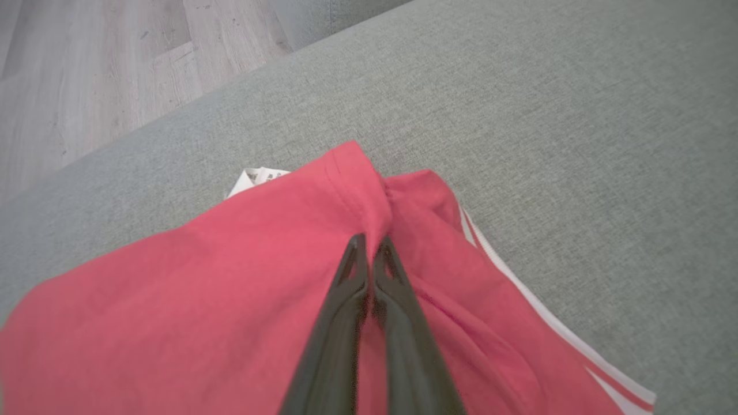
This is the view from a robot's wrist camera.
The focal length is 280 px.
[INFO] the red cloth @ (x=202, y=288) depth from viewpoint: 4.9 inches
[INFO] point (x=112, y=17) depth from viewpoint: 36.7 inches
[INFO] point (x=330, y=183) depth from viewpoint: 4.7 inches
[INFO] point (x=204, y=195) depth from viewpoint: 6.8 inches
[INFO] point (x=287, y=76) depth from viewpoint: 8.4 inches
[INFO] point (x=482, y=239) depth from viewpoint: 5.2 inches
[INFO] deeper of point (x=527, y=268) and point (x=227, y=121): Point (x=227, y=121)
